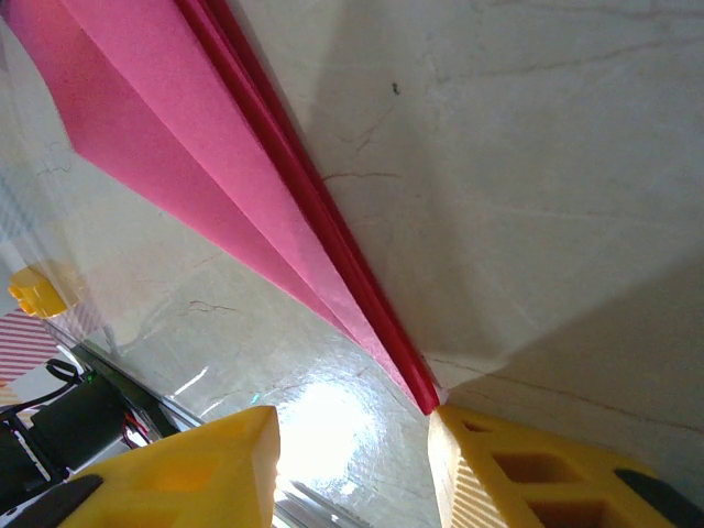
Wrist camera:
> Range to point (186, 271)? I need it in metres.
0.143
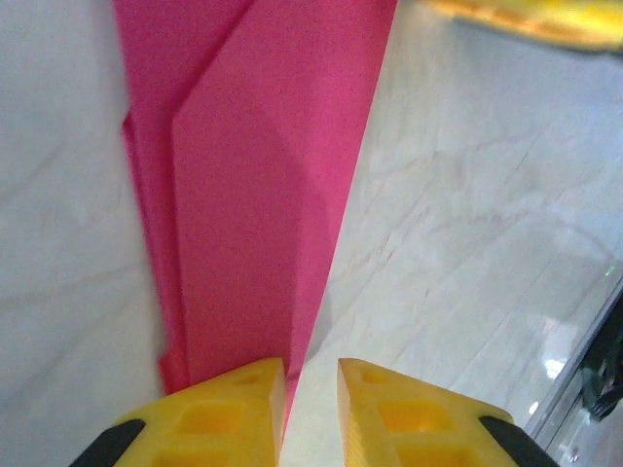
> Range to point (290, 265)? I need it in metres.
0.089
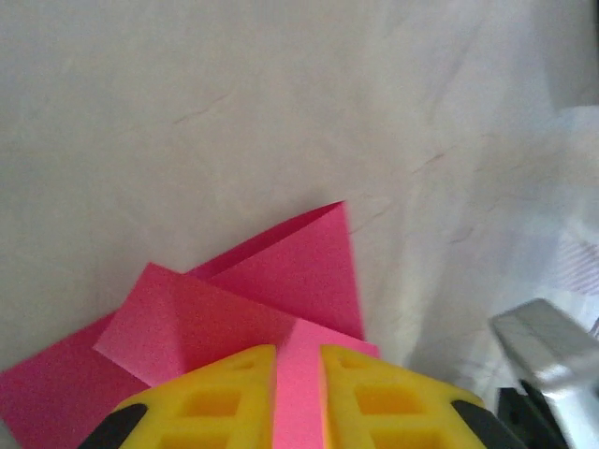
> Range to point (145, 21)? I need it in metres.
0.075
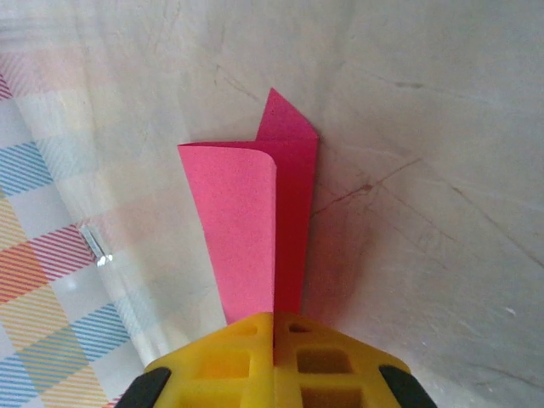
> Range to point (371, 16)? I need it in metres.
0.060
